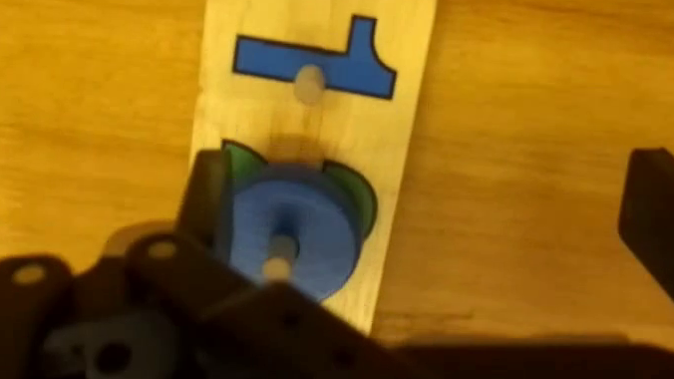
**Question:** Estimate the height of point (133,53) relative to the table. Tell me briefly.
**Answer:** Point (133,53) is 0 cm above the table.

